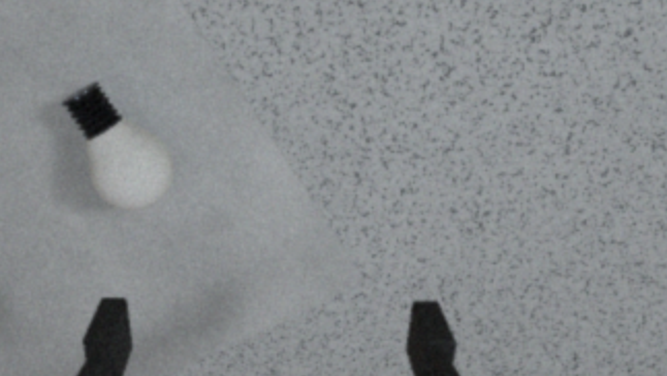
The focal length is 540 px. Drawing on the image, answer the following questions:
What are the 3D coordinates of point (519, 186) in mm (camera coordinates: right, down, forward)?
(67, -1, 210)

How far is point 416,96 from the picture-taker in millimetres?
189

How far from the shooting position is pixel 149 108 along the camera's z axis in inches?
7.05

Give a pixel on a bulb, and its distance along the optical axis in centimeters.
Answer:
[120,151], 16.1 centimeters

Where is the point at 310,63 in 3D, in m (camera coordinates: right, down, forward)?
(-0.008, -0.042, 0.179)

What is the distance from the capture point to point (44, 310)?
214 mm

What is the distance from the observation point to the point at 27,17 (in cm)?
16.1

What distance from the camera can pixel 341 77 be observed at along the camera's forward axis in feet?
0.60

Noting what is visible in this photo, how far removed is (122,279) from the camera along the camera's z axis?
8.28 inches

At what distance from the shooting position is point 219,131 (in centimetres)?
18.6

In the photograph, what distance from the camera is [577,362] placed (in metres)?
0.25
